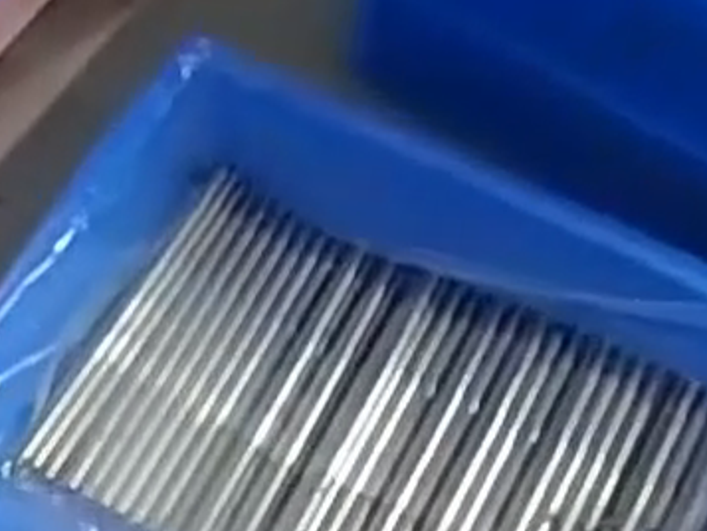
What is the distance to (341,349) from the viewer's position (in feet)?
2.85

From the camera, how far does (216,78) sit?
33.89 inches

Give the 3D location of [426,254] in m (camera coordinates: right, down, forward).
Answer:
(0.041, -0.006, 0.908)

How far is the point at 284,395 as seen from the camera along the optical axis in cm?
85.2

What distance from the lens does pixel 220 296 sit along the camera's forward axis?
2.904 ft

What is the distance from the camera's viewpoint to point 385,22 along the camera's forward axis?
89.0 centimetres

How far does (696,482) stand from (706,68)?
20.7 centimetres

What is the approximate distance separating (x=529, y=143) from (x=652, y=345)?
12.9 cm

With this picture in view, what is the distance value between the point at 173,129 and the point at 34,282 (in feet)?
0.44

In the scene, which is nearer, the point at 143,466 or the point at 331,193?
the point at 143,466

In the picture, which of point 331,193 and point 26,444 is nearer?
point 26,444

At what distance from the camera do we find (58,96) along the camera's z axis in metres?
0.94

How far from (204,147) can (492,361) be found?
0.20 m

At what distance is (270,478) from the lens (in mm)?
825

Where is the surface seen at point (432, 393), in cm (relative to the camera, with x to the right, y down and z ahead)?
(4.2, 6.9, 84.9)

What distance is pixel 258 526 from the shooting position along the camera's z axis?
31.91 inches

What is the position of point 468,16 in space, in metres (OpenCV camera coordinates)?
(0.060, -0.133, 0.857)

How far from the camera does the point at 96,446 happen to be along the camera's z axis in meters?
0.82

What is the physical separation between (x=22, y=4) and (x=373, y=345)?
0.894ft

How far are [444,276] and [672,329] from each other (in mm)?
130
